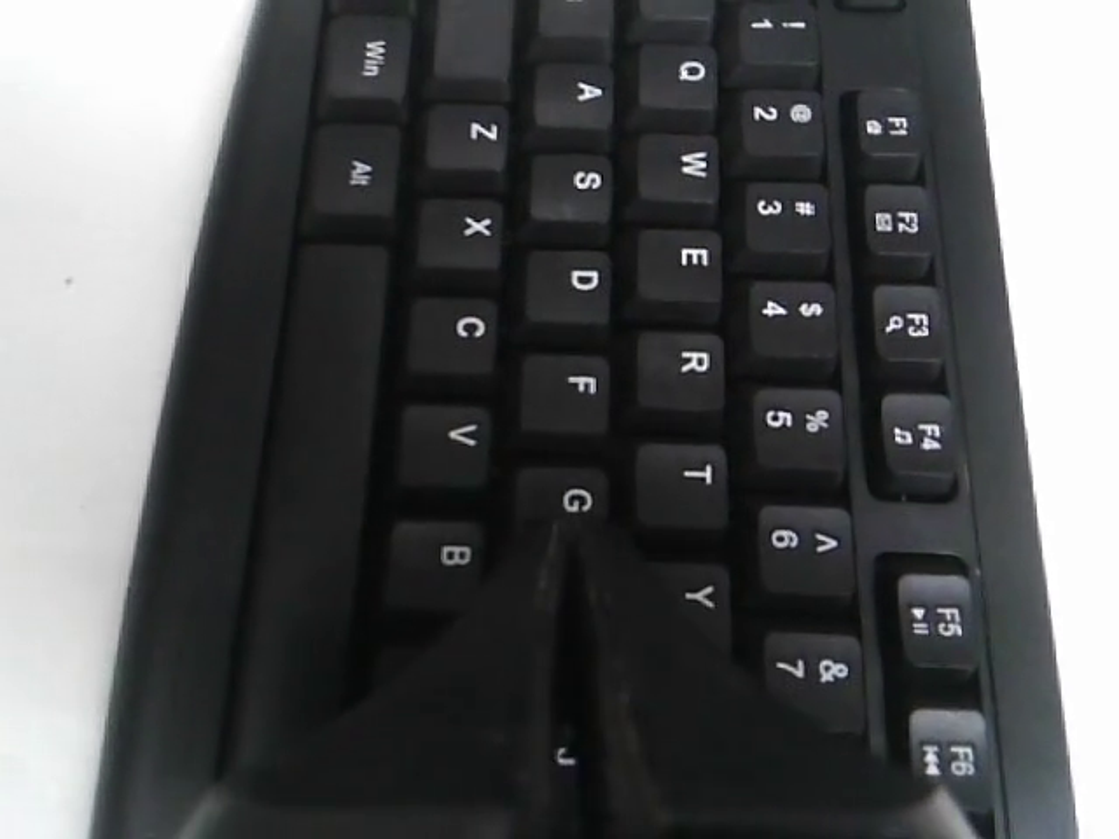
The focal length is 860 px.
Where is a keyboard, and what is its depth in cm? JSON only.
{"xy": [647, 266], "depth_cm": 14.9}
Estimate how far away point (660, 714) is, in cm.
6.8
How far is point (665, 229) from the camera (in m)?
0.151
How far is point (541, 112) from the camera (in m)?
0.158
